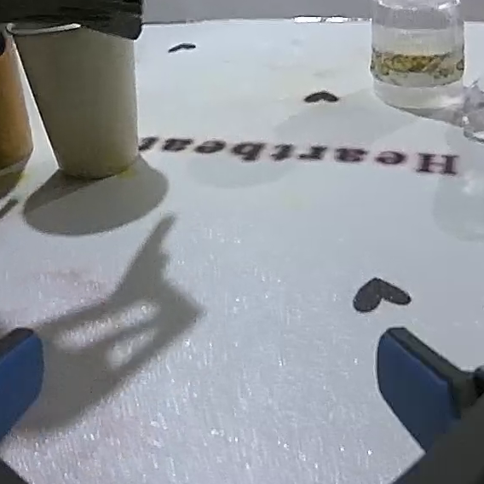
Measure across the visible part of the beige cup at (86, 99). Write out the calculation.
True size: about 6.3 cm
Edge pixels: (35, 102), (136, 97)
Apparent size = sqrt((136 - 35)^2 + (102 - 97)^2) = 101 px
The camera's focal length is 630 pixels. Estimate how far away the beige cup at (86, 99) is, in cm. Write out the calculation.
Distance from the camera = focal length * true size / apparent size = 630 * 6.3 / 101 = 39.3 cm
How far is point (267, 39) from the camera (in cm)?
64.1
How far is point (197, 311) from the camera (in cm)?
27.1
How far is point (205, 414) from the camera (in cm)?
21.6
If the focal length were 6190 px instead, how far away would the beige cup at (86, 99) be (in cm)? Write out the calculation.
Distance from the camera = focal length * true size / apparent size = 6190 * 6.3 / 101 = 386.1 cm
